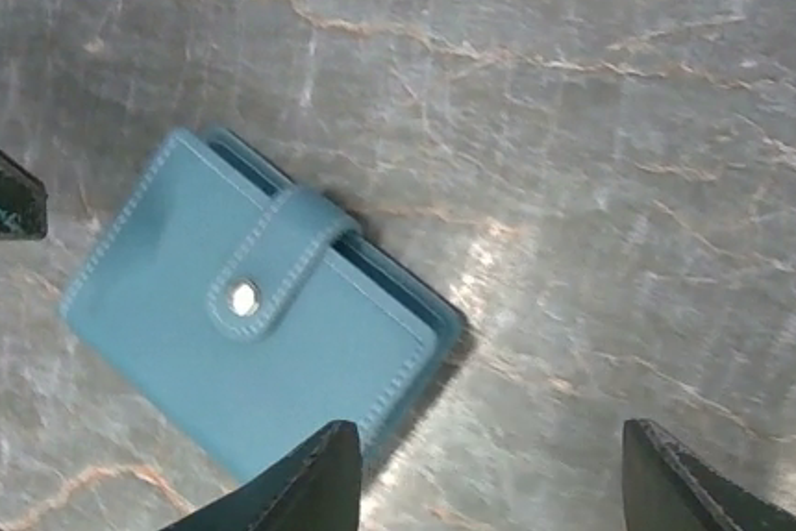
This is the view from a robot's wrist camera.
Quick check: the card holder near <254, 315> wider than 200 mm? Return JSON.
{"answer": false}
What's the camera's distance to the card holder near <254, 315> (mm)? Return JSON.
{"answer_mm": 221}
